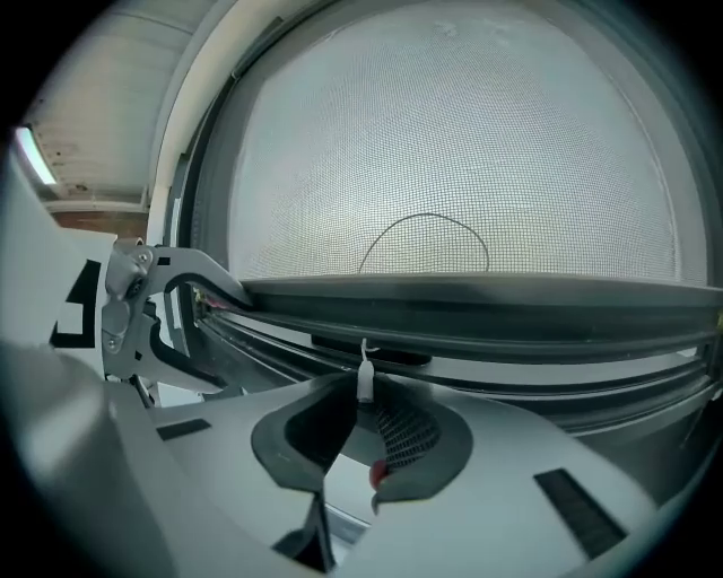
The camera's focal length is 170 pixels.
> How far away from the viewer does the spot at (227, 191) sit?
31.3 cm
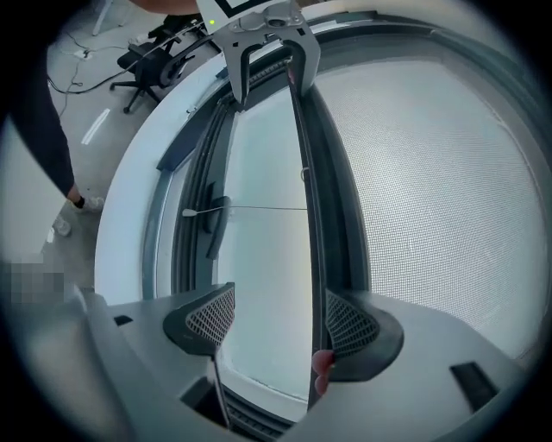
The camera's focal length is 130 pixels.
> How far away from the viewer does the spot at (258, 163) sit?
26.5 cm
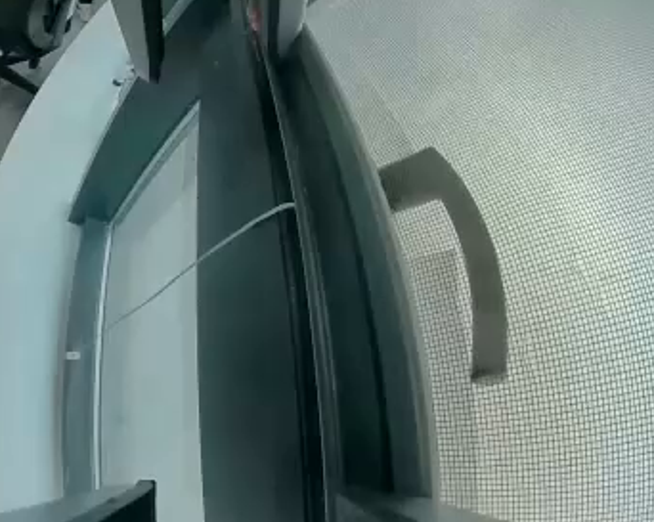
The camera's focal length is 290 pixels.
> How far away from the viewer does the spot at (435, 153) sit?
17.2 cm
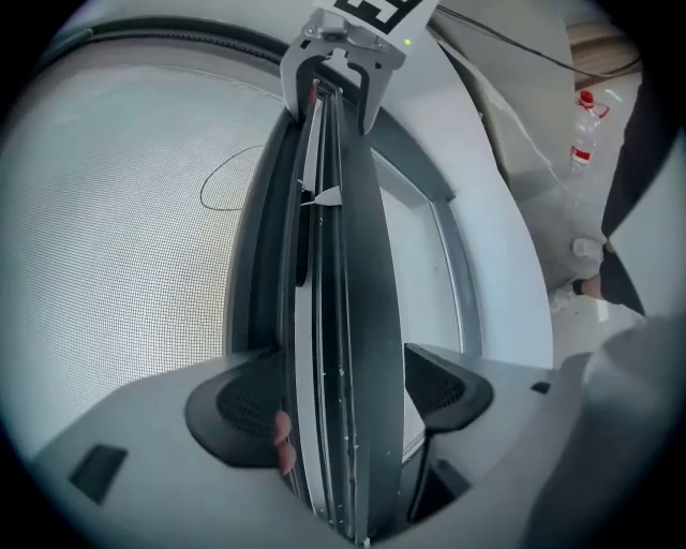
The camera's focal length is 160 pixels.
> How far away from the viewer does the spot at (453, 308) sit?
61.8 cm
